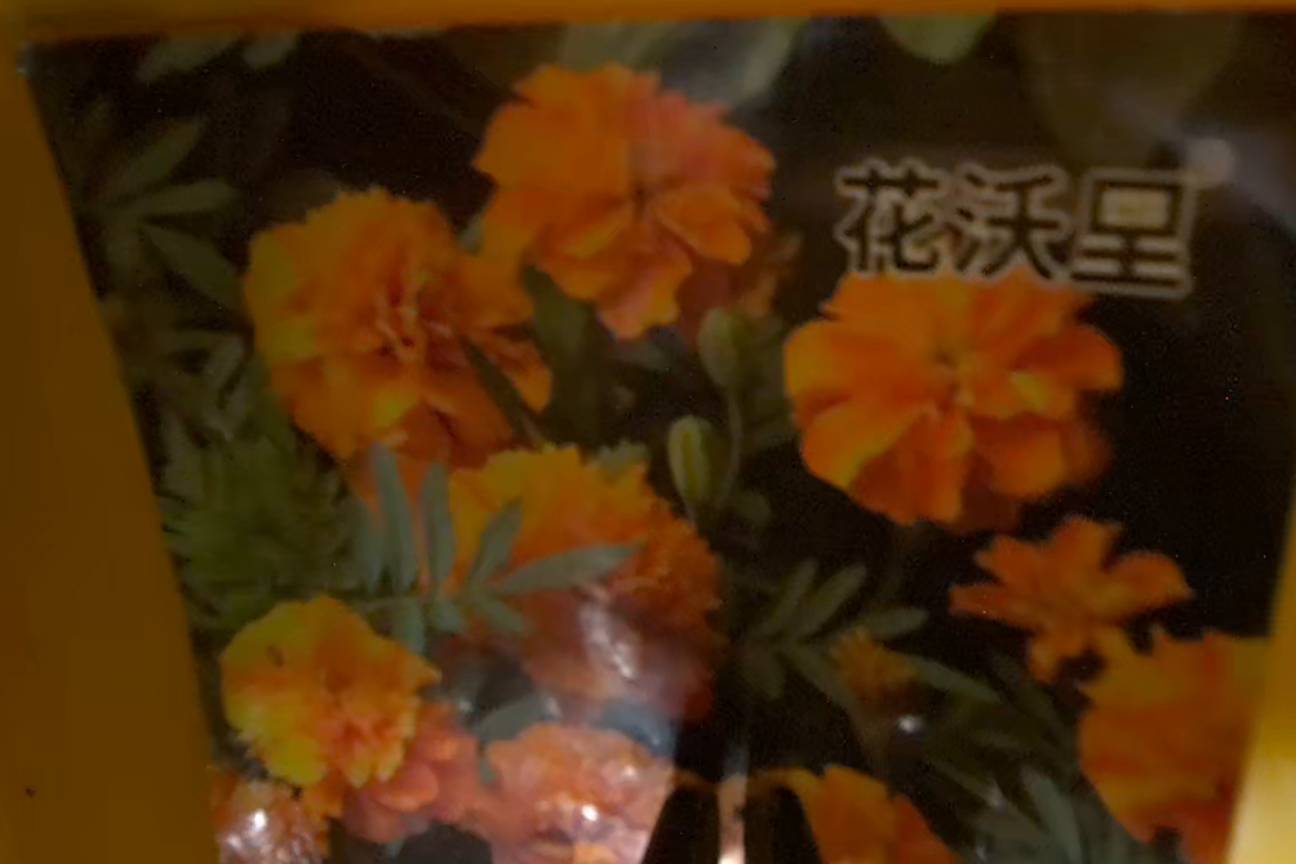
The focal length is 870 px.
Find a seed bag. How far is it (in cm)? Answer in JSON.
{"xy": [656, 394], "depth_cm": 8.9}
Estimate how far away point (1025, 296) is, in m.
0.082
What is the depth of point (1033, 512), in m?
0.086
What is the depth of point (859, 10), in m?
0.081
